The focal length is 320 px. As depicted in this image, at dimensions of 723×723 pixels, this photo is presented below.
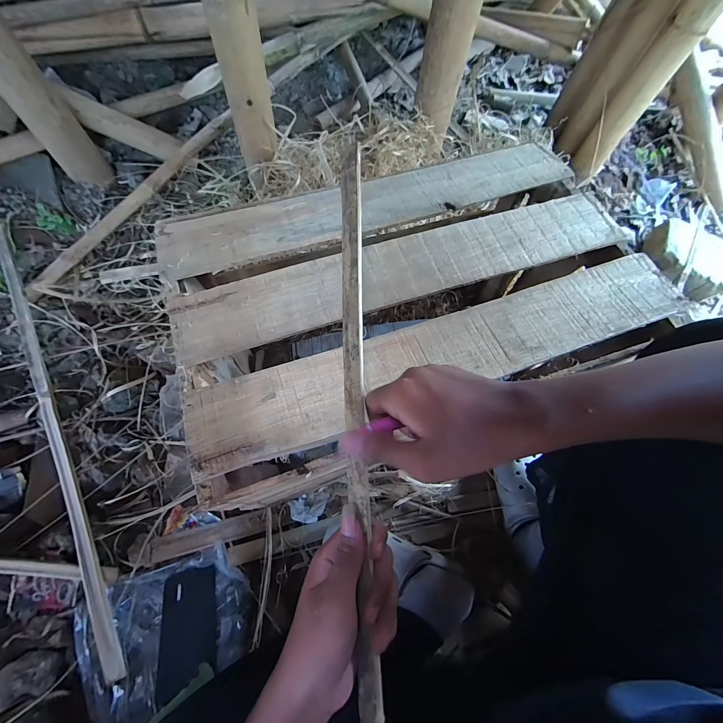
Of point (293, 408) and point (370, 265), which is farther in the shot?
point (370, 265)

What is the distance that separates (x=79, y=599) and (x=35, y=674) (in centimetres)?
9.8

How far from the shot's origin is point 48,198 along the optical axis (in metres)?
0.810

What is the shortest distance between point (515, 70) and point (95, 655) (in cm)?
200.1

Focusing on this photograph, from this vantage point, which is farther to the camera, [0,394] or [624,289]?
[0,394]

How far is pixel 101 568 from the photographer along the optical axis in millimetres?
533

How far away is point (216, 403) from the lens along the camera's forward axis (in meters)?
0.327

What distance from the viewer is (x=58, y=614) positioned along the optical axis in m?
0.528

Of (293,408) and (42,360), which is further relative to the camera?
(42,360)

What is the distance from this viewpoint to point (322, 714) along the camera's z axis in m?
0.234

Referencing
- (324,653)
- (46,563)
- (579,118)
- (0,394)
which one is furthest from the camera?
(579,118)

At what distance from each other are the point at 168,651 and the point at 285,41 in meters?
1.402

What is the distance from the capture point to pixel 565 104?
0.989 metres

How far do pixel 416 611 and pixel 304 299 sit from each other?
486 mm

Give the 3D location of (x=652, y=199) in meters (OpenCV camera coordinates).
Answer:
(0.927, -0.516, 1.024)

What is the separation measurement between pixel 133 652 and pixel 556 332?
769mm

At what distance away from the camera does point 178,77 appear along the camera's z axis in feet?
3.503

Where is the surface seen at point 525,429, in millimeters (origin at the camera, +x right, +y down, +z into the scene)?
(109, 45, 213)

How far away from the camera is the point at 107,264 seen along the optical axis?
77.9 centimetres

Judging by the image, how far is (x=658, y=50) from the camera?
0.732m

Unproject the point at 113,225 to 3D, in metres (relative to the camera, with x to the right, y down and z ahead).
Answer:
(-0.619, -0.339, 0.803)

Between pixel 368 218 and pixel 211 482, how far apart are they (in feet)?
1.193

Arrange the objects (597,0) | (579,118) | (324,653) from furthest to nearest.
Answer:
(597,0) → (579,118) → (324,653)
